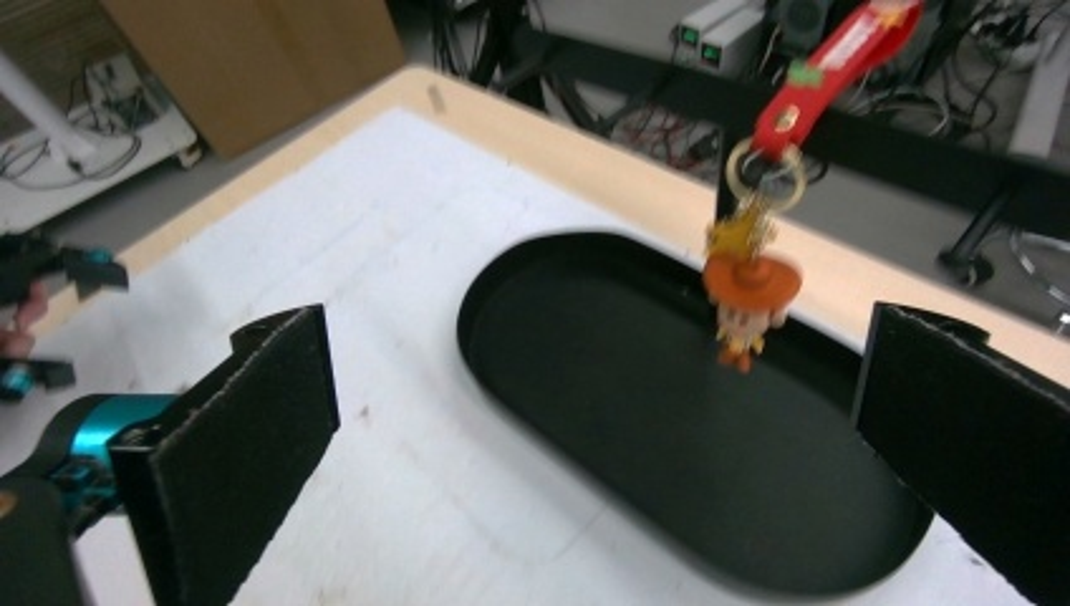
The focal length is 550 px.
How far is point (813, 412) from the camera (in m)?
0.321
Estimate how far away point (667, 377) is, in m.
0.352
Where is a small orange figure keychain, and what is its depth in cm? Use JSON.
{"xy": [753, 281], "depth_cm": 23.5}
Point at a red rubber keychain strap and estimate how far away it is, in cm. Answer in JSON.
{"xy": [874, 31], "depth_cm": 20.4}
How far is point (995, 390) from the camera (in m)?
0.068
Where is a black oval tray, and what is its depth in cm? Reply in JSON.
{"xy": [730, 453], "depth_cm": 31.6}
